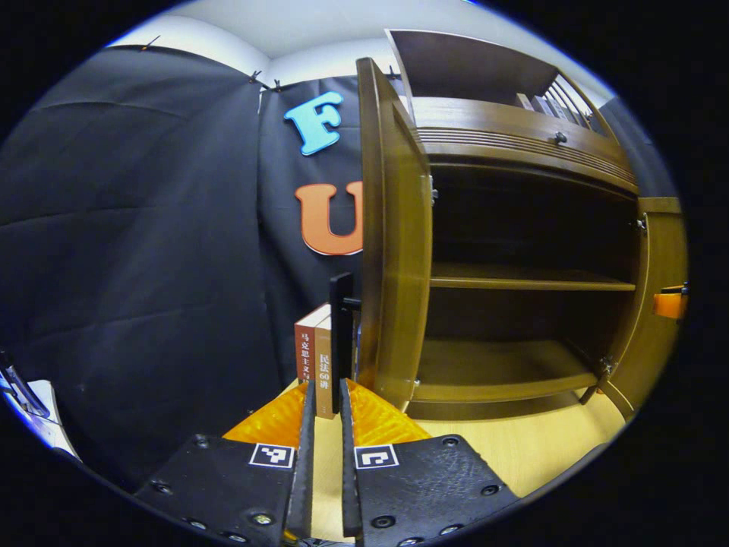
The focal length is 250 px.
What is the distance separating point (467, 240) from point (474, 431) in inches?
21.10

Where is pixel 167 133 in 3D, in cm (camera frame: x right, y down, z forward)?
(-56.8, -49.2, 42.2)

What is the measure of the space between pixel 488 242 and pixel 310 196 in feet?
1.906

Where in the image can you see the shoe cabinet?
(528, 152)

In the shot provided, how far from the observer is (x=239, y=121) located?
2.036ft

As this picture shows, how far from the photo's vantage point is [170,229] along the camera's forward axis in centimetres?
51.4

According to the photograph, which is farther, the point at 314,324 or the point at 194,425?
the point at 194,425

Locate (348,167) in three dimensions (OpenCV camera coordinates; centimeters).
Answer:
(-4.6, -40.5, 74.6)

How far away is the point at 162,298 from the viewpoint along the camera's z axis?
0.509 meters

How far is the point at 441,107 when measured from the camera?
0.301m

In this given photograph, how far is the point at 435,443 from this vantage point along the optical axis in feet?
0.217

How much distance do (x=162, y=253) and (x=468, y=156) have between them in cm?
75.9

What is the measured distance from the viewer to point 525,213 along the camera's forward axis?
21.70 inches

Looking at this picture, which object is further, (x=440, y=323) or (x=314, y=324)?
(x=440, y=323)

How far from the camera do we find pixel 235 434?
7.0 centimetres

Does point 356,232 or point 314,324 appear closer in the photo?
point 314,324

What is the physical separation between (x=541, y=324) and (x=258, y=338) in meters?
0.982

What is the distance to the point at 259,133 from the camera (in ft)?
2.356

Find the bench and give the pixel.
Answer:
(536,448)
